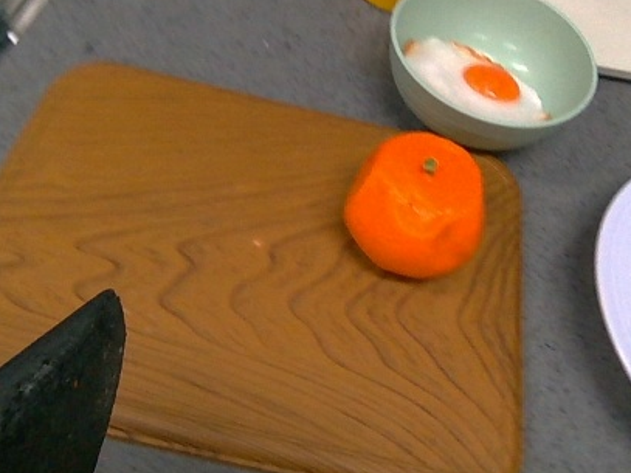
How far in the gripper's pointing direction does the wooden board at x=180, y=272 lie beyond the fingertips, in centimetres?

Around 18.2 centimetres to go.

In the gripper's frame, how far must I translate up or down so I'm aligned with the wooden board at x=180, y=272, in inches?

The gripper should go 4.9 inches down.

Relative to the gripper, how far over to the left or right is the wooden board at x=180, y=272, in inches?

Should be 3.2 inches left.

